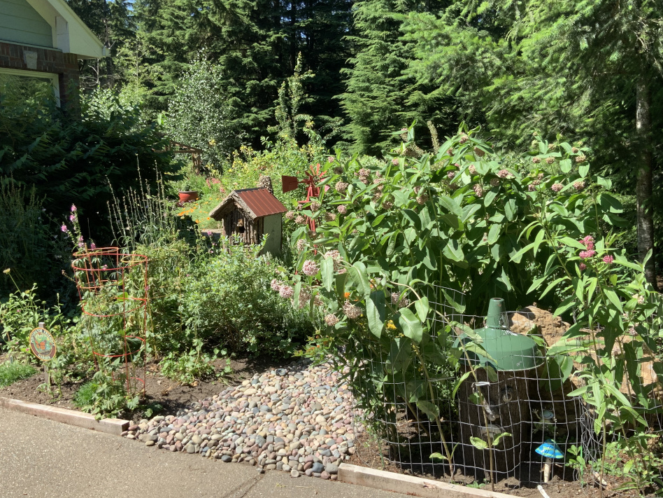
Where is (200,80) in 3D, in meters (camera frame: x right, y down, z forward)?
(-4.57, -5.88, 20.05)

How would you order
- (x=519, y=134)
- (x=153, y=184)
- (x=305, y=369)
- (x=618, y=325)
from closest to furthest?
(x=618, y=325) < (x=305, y=369) < (x=519, y=134) < (x=153, y=184)

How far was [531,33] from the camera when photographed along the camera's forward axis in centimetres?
612

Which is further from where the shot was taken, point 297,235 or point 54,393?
point 54,393

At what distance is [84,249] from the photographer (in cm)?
474

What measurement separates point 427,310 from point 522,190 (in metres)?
0.97

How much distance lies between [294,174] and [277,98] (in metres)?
15.7

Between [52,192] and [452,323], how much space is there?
237 inches

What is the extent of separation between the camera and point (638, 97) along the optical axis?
5.05 meters

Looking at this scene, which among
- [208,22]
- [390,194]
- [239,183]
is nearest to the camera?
[390,194]

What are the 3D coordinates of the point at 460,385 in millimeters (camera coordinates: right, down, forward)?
(733, 775, 3270)

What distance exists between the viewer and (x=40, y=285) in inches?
238

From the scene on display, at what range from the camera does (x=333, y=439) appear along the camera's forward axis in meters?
3.73

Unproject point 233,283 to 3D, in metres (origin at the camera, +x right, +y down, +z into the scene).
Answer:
(-0.83, 0.29, 4.93)

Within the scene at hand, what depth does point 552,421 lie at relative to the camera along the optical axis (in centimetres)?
350

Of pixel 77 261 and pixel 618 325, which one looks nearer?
pixel 618 325

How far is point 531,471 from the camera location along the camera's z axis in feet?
10.7

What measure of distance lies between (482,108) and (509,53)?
2.28 ft

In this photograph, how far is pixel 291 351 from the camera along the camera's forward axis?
16.5ft

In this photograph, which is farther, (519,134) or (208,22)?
(208,22)

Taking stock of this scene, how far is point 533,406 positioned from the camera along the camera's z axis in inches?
138

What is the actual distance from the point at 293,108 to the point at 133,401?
13.1 meters

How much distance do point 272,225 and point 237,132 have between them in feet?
54.7
